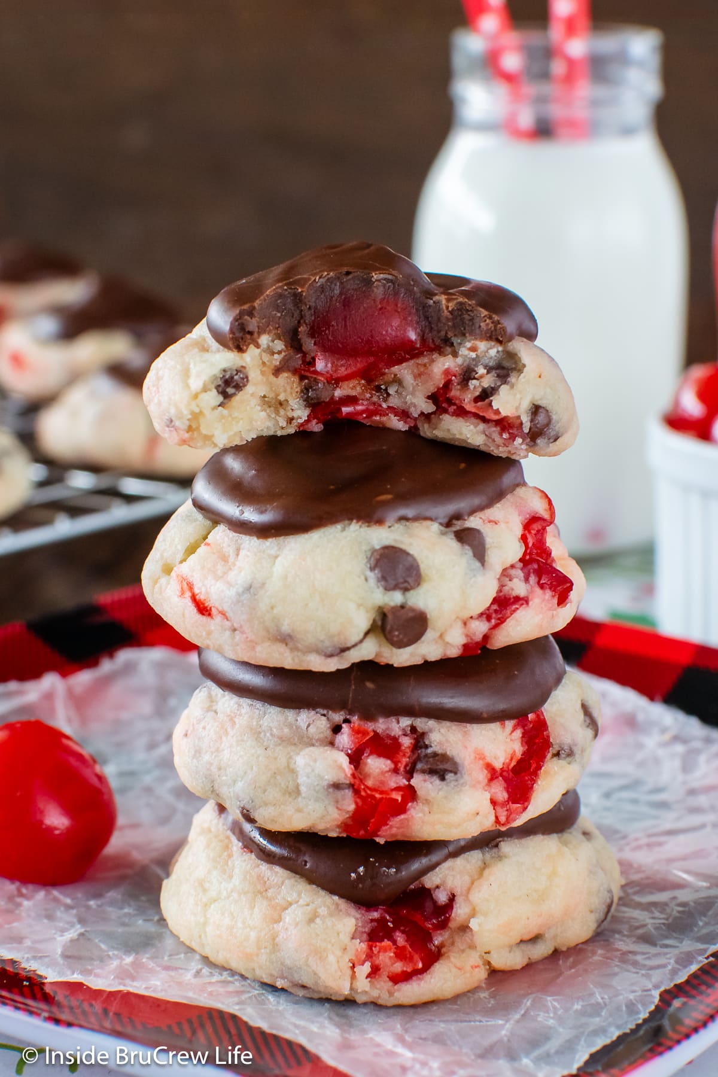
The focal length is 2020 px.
[request] Depth of the glass milk bottle from the viewer? Tell me briefly.
[reply] The depth of the glass milk bottle is 50.3cm.
[request] Looking at this photo, what's the depth of the red cherry at <363, 333>? Answer in a sentence.
[reply] The range from the camera to the red cherry at <363, 333> is 29.3cm.
[request] Please determine how far apart the stack of cookies at <374, 636> and the glass milk bottle at <573, 254> are. Answer in a sentence.
[reply] Between the stack of cookies at <374, 636> and the glass milk bottle at <573, 254>, the distance is 23.0cm.
[request] How much greater is the camera distance to the spot at pixel <615, 300> than to the stack of cookies at <374, 636>? Answer in a sentence.
[reply] The difference in camera distance, the spot at pixel <615, 300> minus the stack of cookies at <374, 636>, is 21.6cm.
[request] From the chocolate ganache topping at <406, 684>, how far is the red cherry at <363, 333>? Answer in a sentence.
[reply] Between the chocolate ganache topping at <406, 684> and the red cherry at <363, 333>, the distance is 5.3cm.
[request] Is the spot at pixel <338, 882> nearer the camera than the spot at pixel <591, 152> is?
[reply] Yes
